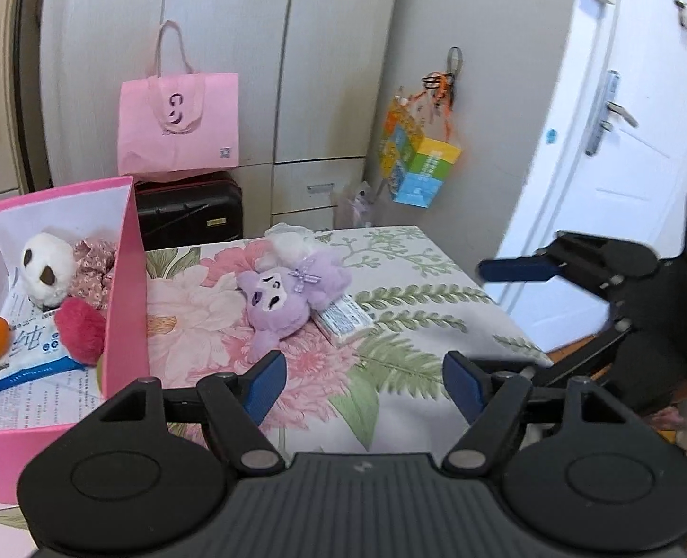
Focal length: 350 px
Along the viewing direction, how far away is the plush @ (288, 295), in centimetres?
That's 31.2 centimetres.
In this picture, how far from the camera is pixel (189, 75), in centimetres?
Pixel (189, 75) sits about 71.8 centimetres away.
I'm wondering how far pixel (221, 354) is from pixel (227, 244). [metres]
They're about 0.177 metres apart.
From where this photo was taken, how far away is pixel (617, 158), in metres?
I'd estimate 0.685 metres.
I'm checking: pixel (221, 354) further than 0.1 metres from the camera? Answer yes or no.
yes
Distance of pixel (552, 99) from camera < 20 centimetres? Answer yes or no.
no
